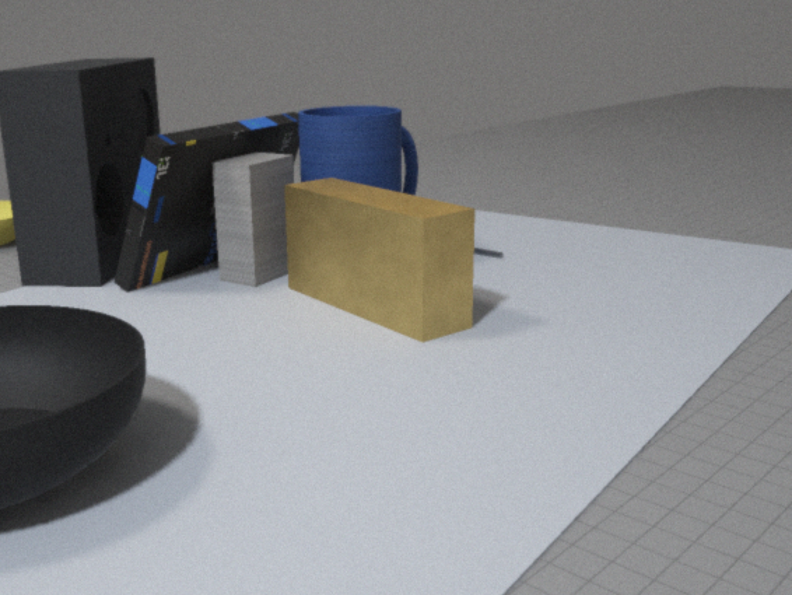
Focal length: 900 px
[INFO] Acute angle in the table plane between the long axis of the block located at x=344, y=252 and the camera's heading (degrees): 40
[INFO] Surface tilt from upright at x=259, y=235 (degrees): 0
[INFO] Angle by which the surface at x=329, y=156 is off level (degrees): 90
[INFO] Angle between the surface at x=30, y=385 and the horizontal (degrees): 40
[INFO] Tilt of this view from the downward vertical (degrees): 72
